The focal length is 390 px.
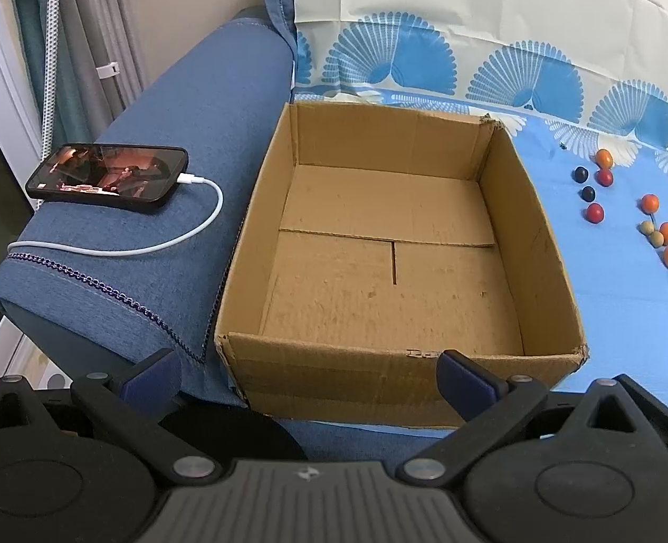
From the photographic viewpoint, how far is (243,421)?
0.334m

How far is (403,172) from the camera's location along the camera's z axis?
53.2cm

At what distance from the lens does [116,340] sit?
9.54 inches

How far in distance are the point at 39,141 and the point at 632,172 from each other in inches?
56.46

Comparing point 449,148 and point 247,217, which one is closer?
point 247,217

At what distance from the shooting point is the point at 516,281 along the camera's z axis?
1.298 ft

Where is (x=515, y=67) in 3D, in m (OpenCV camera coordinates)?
(0.368, -0.398, 0.642)

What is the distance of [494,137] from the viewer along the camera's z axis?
1.524ft

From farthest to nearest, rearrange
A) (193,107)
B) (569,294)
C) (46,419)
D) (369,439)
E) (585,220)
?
(585,220), (193,107), (369,439), (569,294), (46,419)

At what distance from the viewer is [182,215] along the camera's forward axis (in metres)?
0.308

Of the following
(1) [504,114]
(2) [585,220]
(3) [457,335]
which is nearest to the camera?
(3) [457,335]

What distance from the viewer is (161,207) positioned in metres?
0.305

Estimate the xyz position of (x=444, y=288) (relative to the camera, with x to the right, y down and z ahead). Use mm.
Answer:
(119, 19, 414)

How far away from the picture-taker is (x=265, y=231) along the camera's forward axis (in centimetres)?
38.9

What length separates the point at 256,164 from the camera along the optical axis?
43.9 centimetres

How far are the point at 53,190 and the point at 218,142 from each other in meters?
0.183

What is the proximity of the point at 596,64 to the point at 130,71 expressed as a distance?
1122 millimetres

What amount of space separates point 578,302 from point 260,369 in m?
0.398

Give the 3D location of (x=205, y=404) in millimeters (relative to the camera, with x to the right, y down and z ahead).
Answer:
(-113, 120, 323)

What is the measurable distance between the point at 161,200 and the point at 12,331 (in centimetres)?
92.3

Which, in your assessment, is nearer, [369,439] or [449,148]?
[369,439]

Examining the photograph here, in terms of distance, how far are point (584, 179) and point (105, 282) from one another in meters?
0.705

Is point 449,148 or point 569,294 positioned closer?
point 569,294
